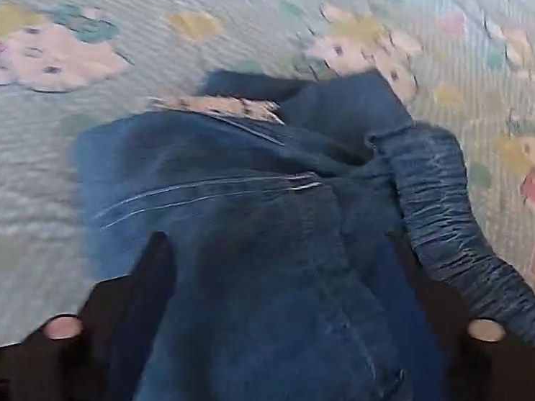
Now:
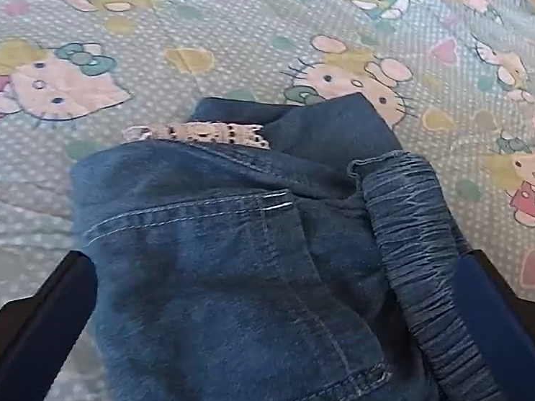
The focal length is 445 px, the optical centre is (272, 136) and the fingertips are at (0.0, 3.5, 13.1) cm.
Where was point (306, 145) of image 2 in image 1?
[324, 123]
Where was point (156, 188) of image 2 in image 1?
[172, 166]
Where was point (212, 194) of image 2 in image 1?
[233, 173]
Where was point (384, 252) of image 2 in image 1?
[415, 241]
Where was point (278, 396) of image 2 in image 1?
out of view
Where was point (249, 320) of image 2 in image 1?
[277, 315]
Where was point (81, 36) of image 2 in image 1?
out of view
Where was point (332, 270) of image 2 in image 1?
[360, 256]
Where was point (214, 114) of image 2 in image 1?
[225, 88]
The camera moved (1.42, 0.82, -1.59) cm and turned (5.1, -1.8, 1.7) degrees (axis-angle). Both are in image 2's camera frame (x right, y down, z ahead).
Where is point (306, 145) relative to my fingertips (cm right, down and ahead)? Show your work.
Same point in image 1: (324, 123)
Lens distortion: small
Without the rotation = (324, 123) rotated by (-5.1, 1.8, -1.7) degrees = (338, 161)
Disparity in x = 338 − 306 = 32 px
Pixels from centre = 338 − 272 = 66 px
Depth = (focal length × move right − pixels from centre × move ahead) ÷ disparity = (445 × 1.42 − 66 × (-1.59)) ÷ 32 = (631.9 − (-104.94)) ÷ 32 = 736.84 ÷ 32 = 23.0 cm
Right of the camera = (x − centre x) × depth ÷ focal length = (306 − 272) × 23.0 ÷ 445 = 1.8 cm
Down from the camera = (y − centre y) × depth ÷ focal length = (145 − 136) × 23.0 ÷ 445 = 0.5 cm
Offset = (right, down, depth) − fingertips = (1.8, 0.5, 23.0) − (0.0, 3.5, 13.1) = (1.8, -3.0, 9.9) cm
Between the fingers? no
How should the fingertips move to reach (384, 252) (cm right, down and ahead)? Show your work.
Same point in image 1: (415, 241)
Lens distortion: small
Without the rotation = (415, 241) rotated by (-5.1, 1.8, -1.7) degrees = (438, 281)
Disparity in x = 438 − 384 = 54 px
Pixels from centre = 438 − 272 = 166 px
Depth = (focal length × move right − pixels from centre × move ahead) ÷ disparity = (445 × 1.42 − 166 × (-1.59)) ÷ 54 = (631.9 − (-263.94)) ÷ 54 = 895.84 ÷ 54 = 16.6 cm
Right of the camera ≈ 4.4 cm
Down from the camera ≈ 4.5 cm
Offset = (right, down, depth) − fingertips = (4.4, 4.5, 16.6) − (0.0, 3.5, 13.1) = (4.4, 1.0, 3.5) cm
Between the fingers? no
